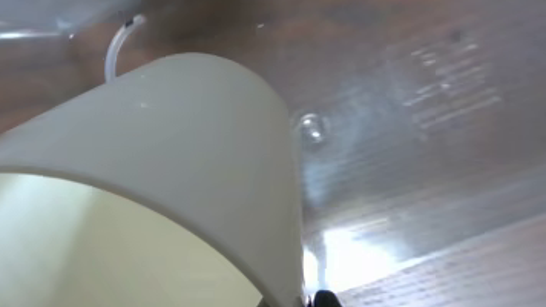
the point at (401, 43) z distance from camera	20.8 centimetres.
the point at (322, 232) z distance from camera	23.4 centimetres.
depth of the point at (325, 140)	22.2 centimetres.
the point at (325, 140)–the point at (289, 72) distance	3.4 centimetres.
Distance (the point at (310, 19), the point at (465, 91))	7.4 centimetres.
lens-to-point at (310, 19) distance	20.8 centimetres.
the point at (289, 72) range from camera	21.5 centimetres.
